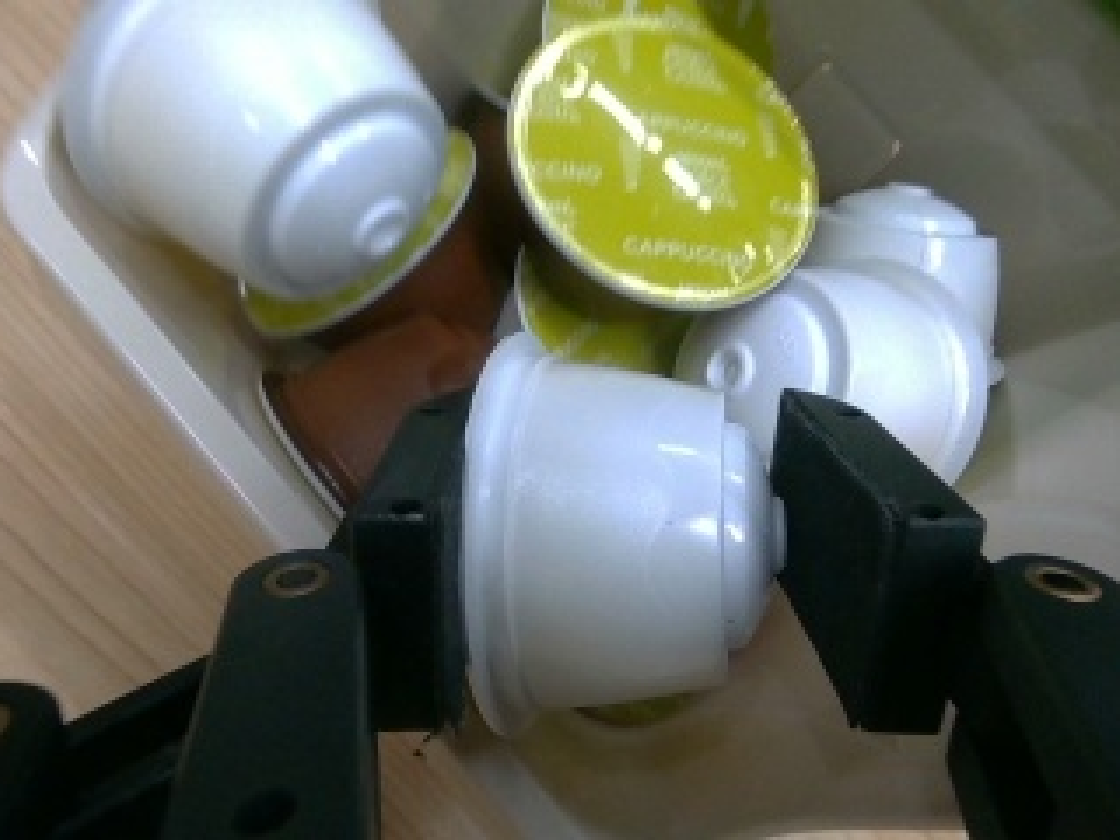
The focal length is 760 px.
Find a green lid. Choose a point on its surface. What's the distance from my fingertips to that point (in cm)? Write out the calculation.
Where the fingertips would meet: pixel (615, 463), depth: about 11.2 cm
Green lid: pixel (663, 162), depth: about 12.0 cm
Forward = object depth - fingertip depth = 12.0 - 11.2 = 0.8 cm
Right of the fingertips: about 0.8 cm
Down from the fingertips: about -4.7 cm
Straight-line distance = sqrt(forward^2 + right^2 + down^2) = sqrt(0.8^2 + 0.8^2 + (-4.7)^2) = 4.8 cm
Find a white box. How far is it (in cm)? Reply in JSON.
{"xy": [1002, 103], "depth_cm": 15.0}
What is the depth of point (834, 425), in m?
0.087
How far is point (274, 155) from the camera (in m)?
0.095
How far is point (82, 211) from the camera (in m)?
0.099
